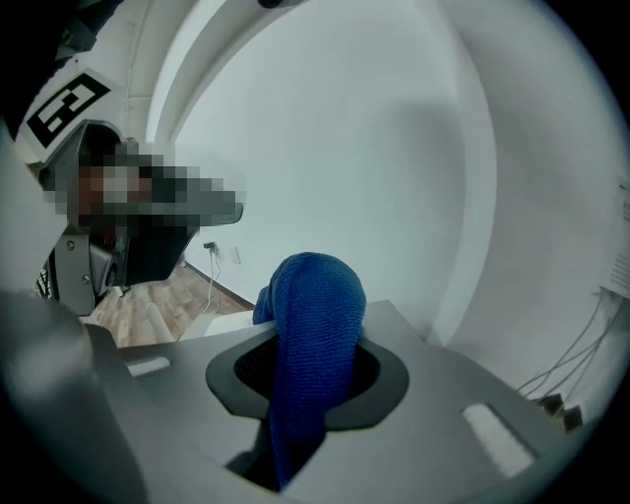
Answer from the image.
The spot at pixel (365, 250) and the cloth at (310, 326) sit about 302 millimeters from each other.
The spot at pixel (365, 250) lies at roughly 344 millimeters from the camera.
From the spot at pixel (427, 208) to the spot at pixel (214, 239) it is 972 millimeters.
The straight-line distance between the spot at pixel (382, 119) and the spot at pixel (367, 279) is 361 millimeters.
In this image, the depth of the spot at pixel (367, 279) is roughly 365 millimeters.
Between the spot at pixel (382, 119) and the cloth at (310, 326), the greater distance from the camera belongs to the spot at pixel (382, 119).
